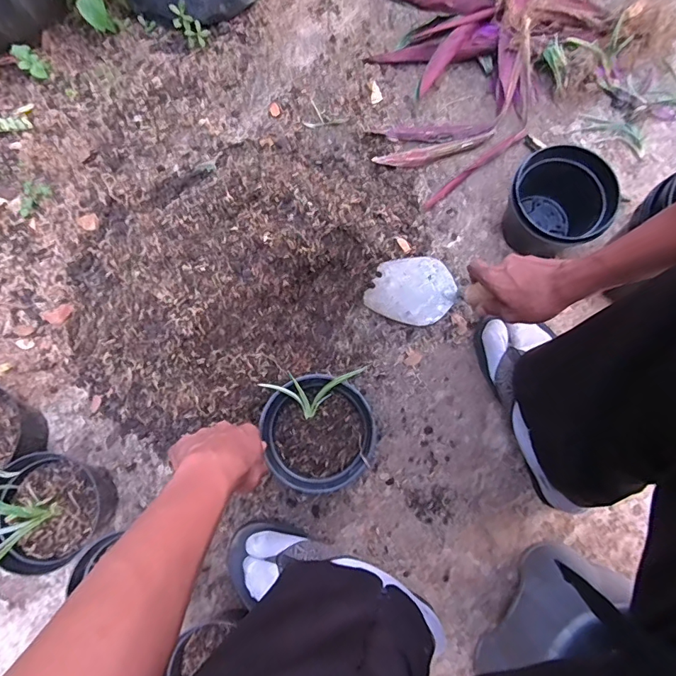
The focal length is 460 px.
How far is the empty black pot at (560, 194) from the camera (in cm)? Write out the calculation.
Endpoints: (508, 199), (620, 199)
Physical size ≈ 15.7 cm
Size in the image = 620 - 508 = 112 px
Distance = focal length · physical size / size in the image = 460 · 15.7 / 112 = 64.5 cm
